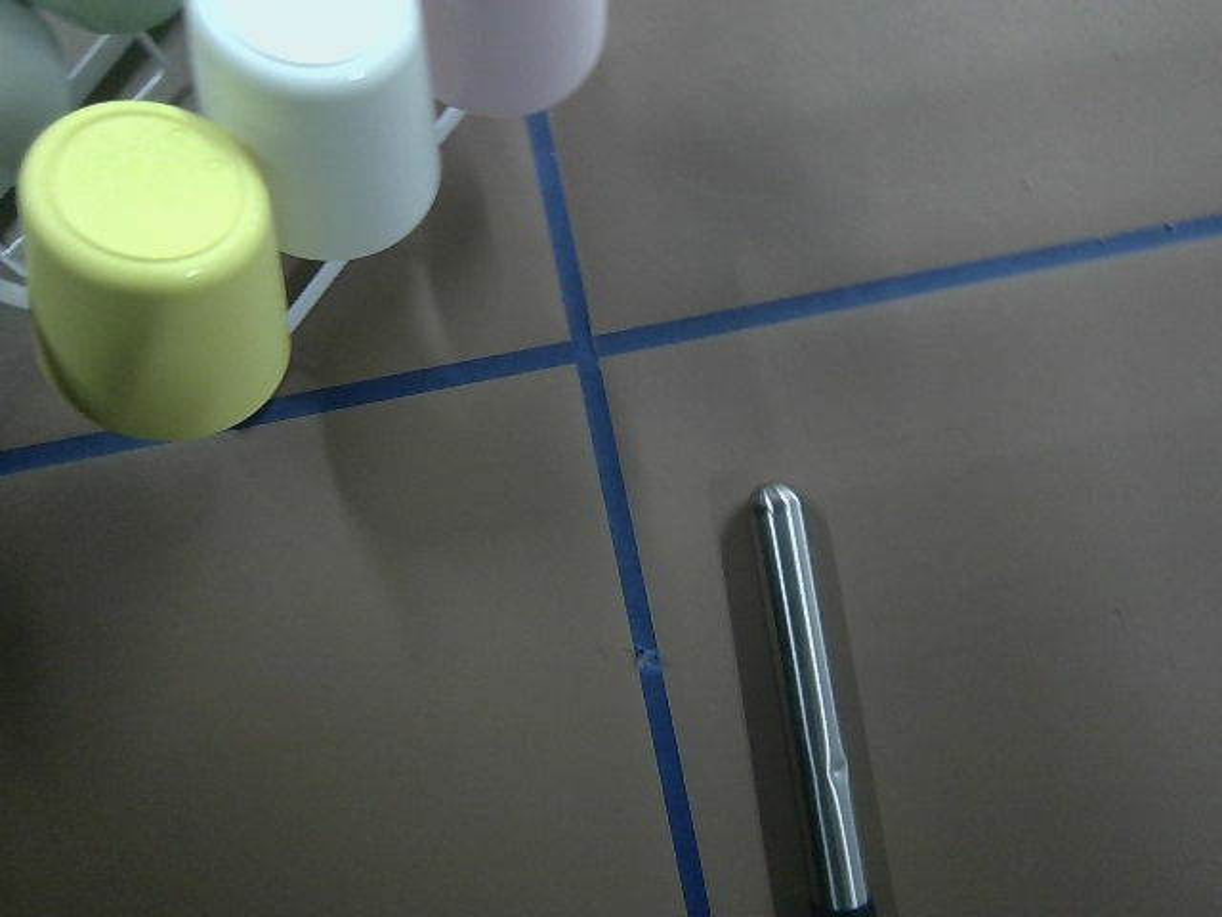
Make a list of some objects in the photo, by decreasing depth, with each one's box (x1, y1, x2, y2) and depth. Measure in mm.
silver metal rod: [286, 260, 349, 332]; 367 mm
silver metal rod: [754, 483, 869, 911]; 362 mm
white cup: [0, 0, 71, 195]; 278 mm
white cup: [424, 0, 607, 117]; 270 mm
white cup: [187, 0, 441, 260]; 225 mm
yellow cup: [17, 101, 290, 439]; 217 mm

